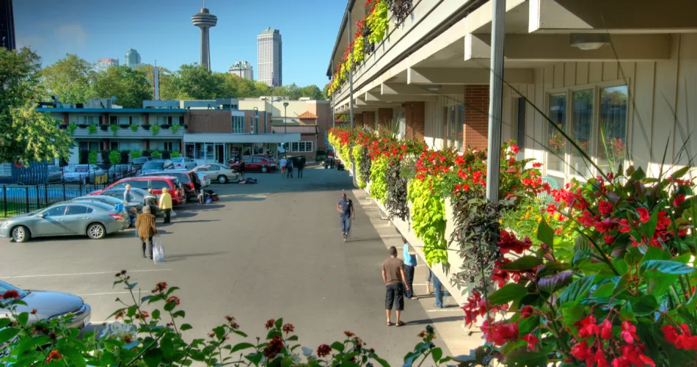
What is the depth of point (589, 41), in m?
5.61
